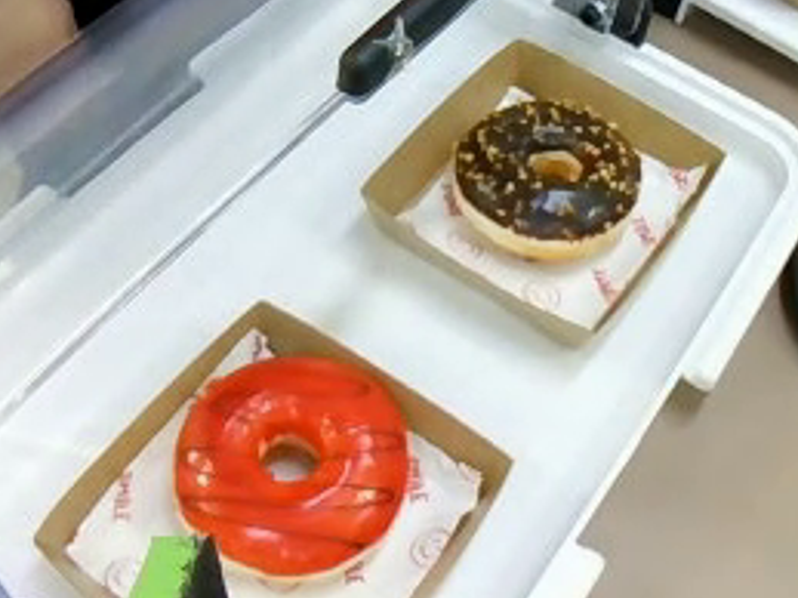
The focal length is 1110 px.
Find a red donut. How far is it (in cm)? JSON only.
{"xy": [315, 408], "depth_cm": 43.3}
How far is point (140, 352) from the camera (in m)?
0.473
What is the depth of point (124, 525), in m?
0.422
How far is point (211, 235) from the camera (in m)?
0.517
